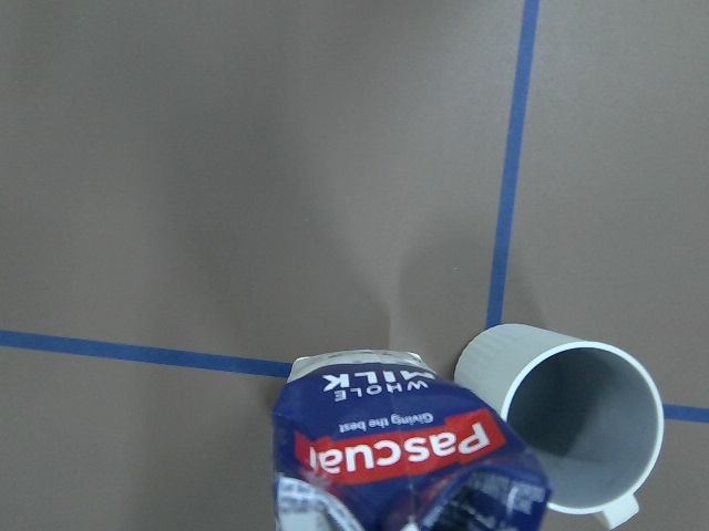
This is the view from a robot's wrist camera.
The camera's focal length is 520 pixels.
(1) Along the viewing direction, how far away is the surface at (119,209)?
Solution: 12.8 inches
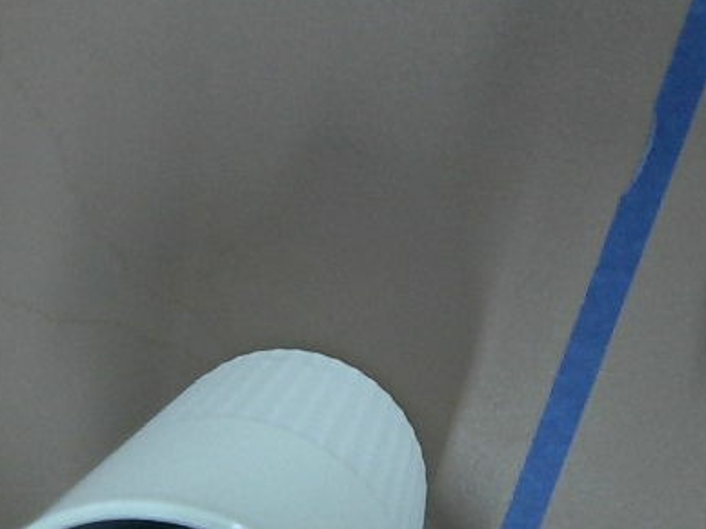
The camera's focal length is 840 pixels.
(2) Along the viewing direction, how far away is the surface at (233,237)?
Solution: 9.1 inches
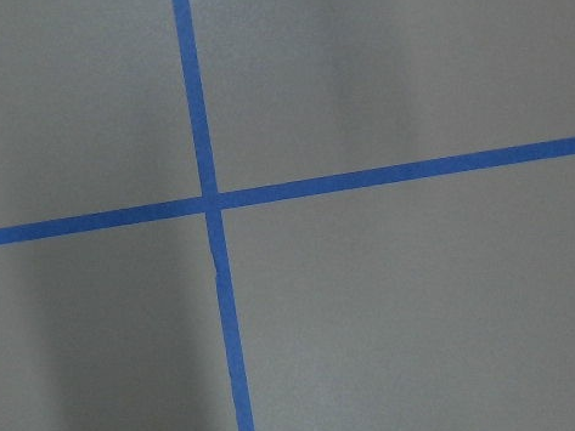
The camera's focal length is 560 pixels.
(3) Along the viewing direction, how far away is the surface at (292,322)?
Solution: 13.4 inches
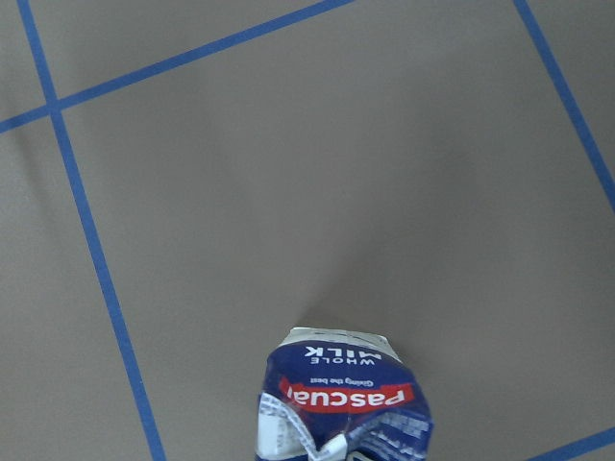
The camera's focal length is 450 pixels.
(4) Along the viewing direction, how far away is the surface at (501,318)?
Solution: 13.5 inches
